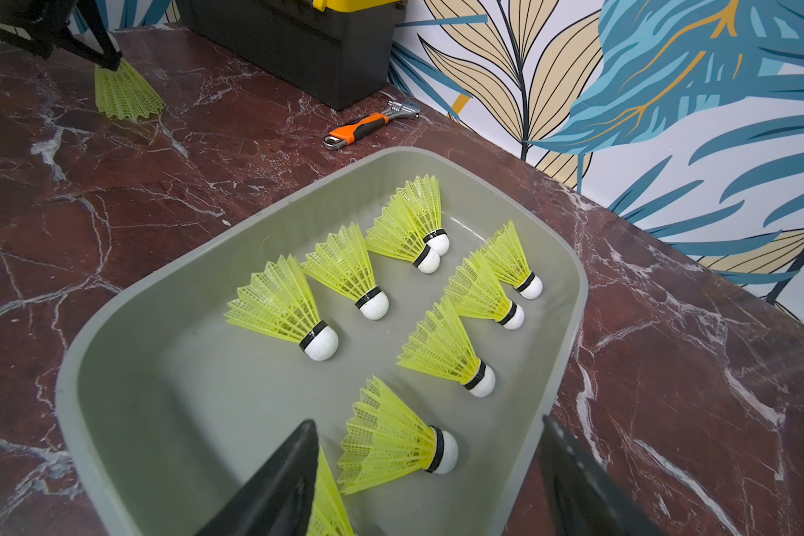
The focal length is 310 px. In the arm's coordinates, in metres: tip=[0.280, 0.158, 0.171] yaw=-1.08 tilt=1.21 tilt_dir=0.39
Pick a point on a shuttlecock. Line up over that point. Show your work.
Shuttlecock: at (391, 446)
Where the gripper would land: (372, 499)
Error right in the image ~ 0.003 m
Error up in the image ~ 0.021 m
Image right, in the arm's axes = (cos(yaw), sin(yaw)) = (cos(-1.08), sin(-1.08)) = (0.471, -0.882)
Image up, in the arm's axes = (-sin(yaw), cos(yaw)) = (0.882, 0.471)
Move = error right * image right + error up * image up = 0.003 * (0.471, -0.882) + 0.021 * (0.882, 0.471) = (0.020, 0.007) m
Target = tip + move = (0.280, 0.158) + (0.020, 0.007) = (0.300, 0.165) m
Length of the move = sqrt(0.020**2 + 0.007**2) = 0.021 m
Lined up to begin with (within 0.02 m)? 0.021 >= 0.02, so no
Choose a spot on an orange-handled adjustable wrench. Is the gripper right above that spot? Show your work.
Orange-handled adjustable wrench: at (343, 136)
Where the gripper would land: (372, 499)
Error right in the image ~ -0.092 m
Error up in the image ~ 0.379 m
Image right, in the arm's axes = (cos(yaw), sin(yaw)) = (cos(-1.08), sin(-1.08)) = (0.471, -0.882)
Image up, in the arm's axes = (-sin(yaw), cos(yaw)) = (0.882, 0.471)
Move = error right * image right + error up * image up = -0.092 * (0.471, -0.882) + 0.379 * (0.882, 0.471) = (0.291, 0.260) m
Target = tip + move = (0.280, 0.158) + (0.291, 0.260) = (0.571, 0.418) m
Length of the move = sqrt(0.291**2 + 0.260**2) = 0.390 m
Lined up (within 0.02 m)? 0.390 >= 0.02, so no
